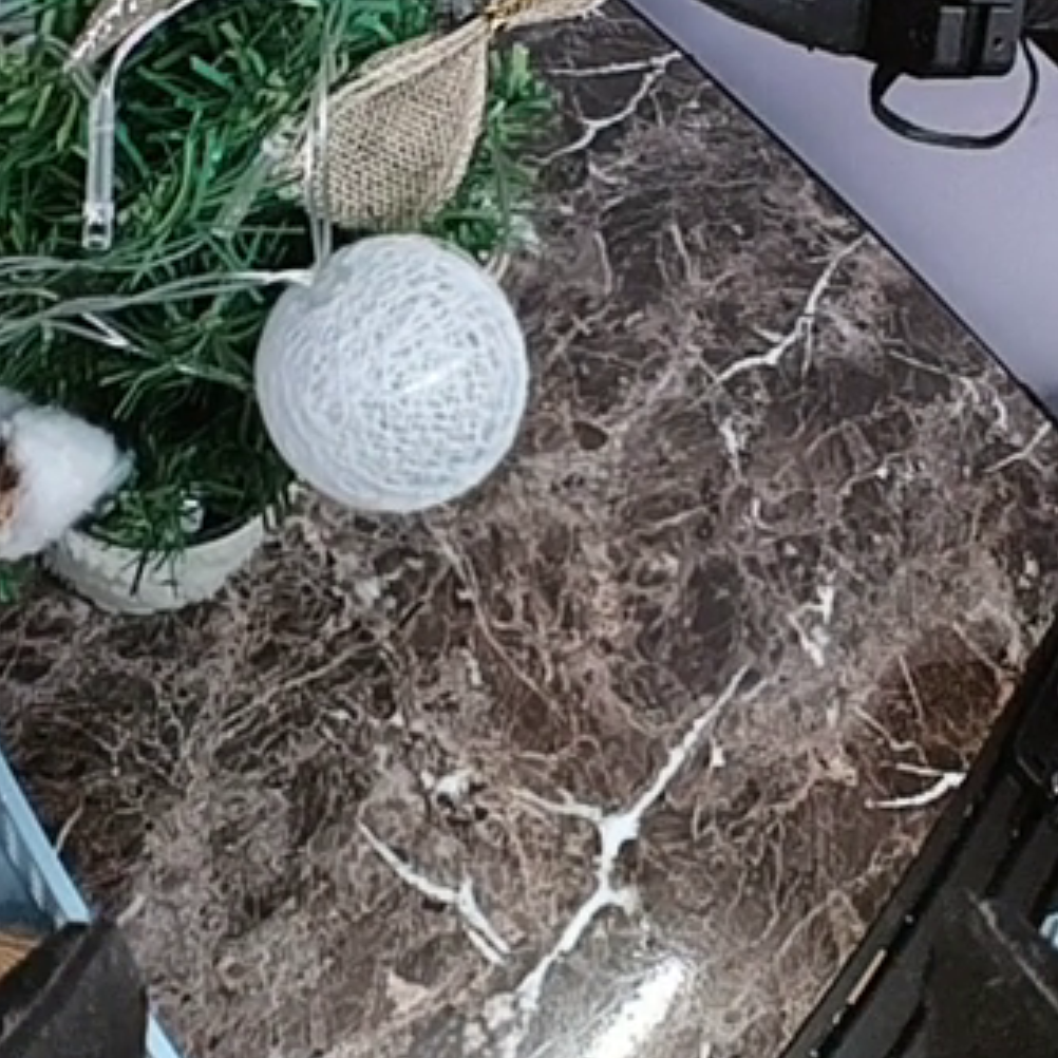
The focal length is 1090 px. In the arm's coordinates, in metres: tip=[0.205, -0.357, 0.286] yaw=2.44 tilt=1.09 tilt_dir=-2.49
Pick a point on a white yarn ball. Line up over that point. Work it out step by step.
White yarn ball: pixel (394, 372)
Going straight down, the gripper lands at: (211, 1045)
Gap right in the picture ≈ -0.006 m, ignoring height (the point only appears right of the landing spot because of the viewpoint)
Gap up in the picture ≈ 0.103 m
Picture right, in the arm's axes = (cos(yaw), sin(yaw)) = (cos(2.44), sin(2.44)) = (-0.764, 0.645)
Picture up, in the arm's axes = (-sin(yaw), cos(yaw)) = (-0.645, -0.764)
Move = gap right × picture right + gap up × picture up = -0.006 × (-0.764, 0.645) + 0.103 × (-0.645, -0.764) = (-0.062, -0.083) m
Goal = tip + move = (0.205, -0.357) + (-0.062, -0.083) = (0.143, -0.440) m
Length of the move = √((-0.062)² + (-0.083)²) = 0.104 m
Lined up to begin with (within 0.02 m)? 0.104 ≥ 0.02, so no
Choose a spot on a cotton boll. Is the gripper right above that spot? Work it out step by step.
Cotton boll: pixel (71, 464)
Going straight down, the gripper lands at: (211, 1045)
Gap right in the picture ≈ -0.060 m
Gap up in the picture ≈ 0.104 m
Picture right, in the arm's axes = (cos(yaw), sin(yaw)) = (cos(2.44), sin(2.44)) = (-0.764, 0.645)
Picture up, in the arm's axes = (-sin(yaw), cos(yaw)) = (-0.645, -0.764)
Move = gap right × picture right + gap up × picture up = -0.060 × (-0.764, 0.645) + 0.104 × (-0.645, -0.764) = (-0.021, -0.118) m
Goal = tip + move = (0.205, -0.357) + (-0.021, -0.118) = (0.184, -0.475) m
Length of the move = √((-0.021)² + (-0.118)²) = 0.120 m
Lined up (within 0.02 m)? 0.120 ≥ 0.02, so no
